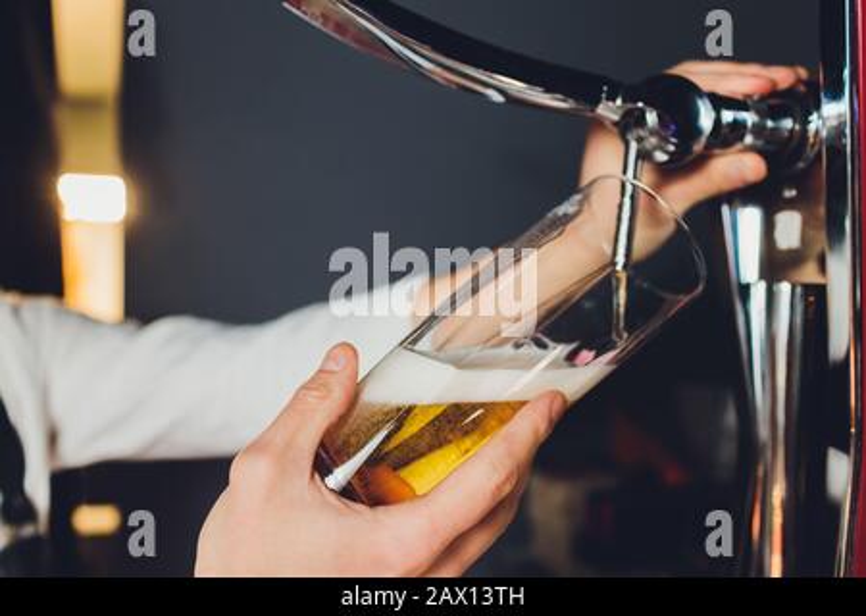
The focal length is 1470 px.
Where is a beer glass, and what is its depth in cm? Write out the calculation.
Location: (510, 341)
Edge pixels: (326, 484), (676, 214)
Span in pixels = sqrt((676 - 326)^2 + (484 - 214)^2) = 442 px
Real span: about 17.5 cm
Distance = focal length * real span / span in pixels = 1470 * 17.5 / 442 = 58.2 cm
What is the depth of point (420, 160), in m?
0.735
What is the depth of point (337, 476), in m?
0.574
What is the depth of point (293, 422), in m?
0.580
